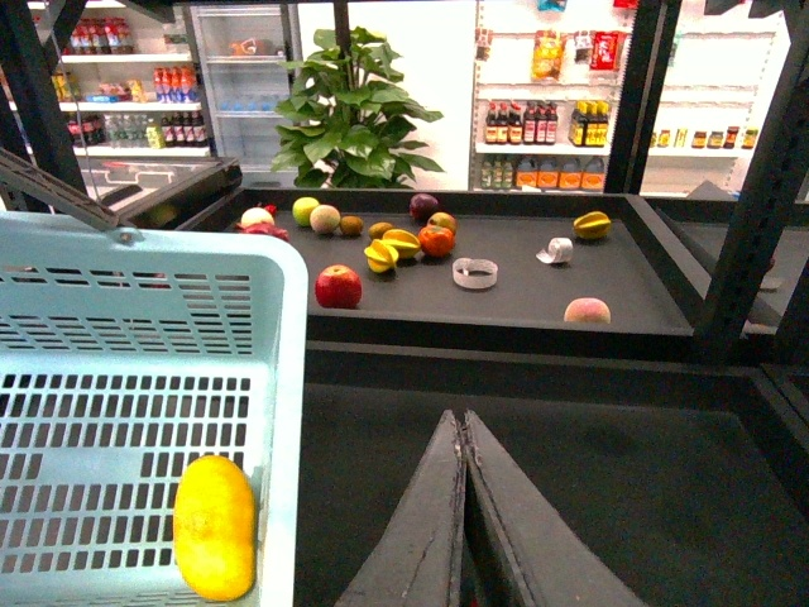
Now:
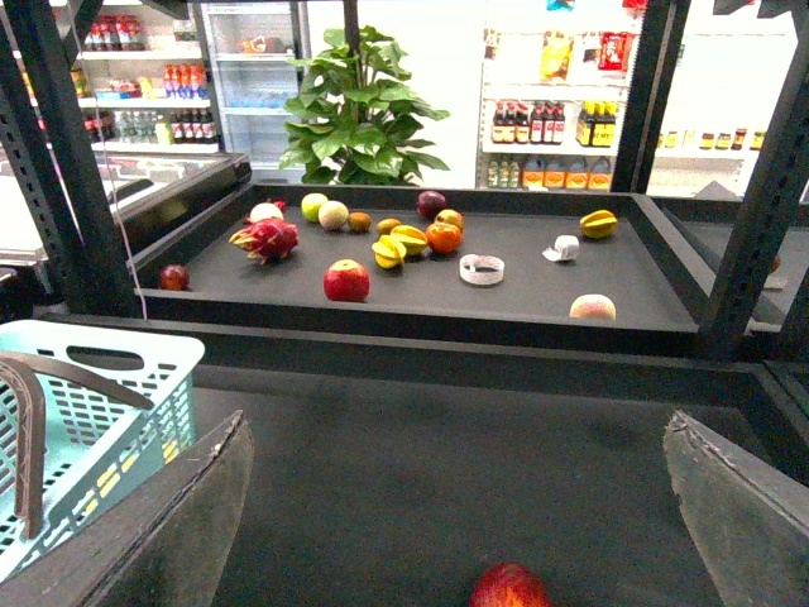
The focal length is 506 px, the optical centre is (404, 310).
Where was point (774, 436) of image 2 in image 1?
[772, 442]
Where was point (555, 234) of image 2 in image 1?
[549, 236]
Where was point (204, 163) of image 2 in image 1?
[195, 167]
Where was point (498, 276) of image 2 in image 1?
[492, 279]
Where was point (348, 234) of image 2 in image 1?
[340, 238]
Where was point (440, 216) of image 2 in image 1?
[432, 220]
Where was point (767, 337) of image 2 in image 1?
[763, 339]
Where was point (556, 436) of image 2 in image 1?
[552, 445]
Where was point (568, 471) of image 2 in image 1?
[564, 480]
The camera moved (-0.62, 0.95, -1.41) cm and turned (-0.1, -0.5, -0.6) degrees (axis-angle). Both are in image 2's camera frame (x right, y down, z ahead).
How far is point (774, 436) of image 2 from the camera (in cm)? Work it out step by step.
Same point in image 1: (772, 442)
Lens distortion: small
With the camera's turn undone = (772, 442) rotated by (0.1, 0.5, 0.6) degrees = (777, 446)
Parallax in y = 446 − 436 = 10 px
Pixels from centre = 446 − 310 = 136 px
Depth = (focal length × move down − pixels from centre × move ahead) ÷ parallax = (506 × 0.95 − 136 × (-1.41)) ÷ 10 = (480.7 − (-191.76)) ÷ 10 = 672.46 ÷ 10 = 67.2 cm
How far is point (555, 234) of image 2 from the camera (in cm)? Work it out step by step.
Same point in image 1: (549, 236)
Lens distortion: small
With the camera's turn undone = (549, 236) rotated by (0.1, 0.5, 0.6) degrees = (555, 236)
Parallax in y = 236 − 234 = 2 px, too small to triangulate
Depth ≈ 133.3 cm
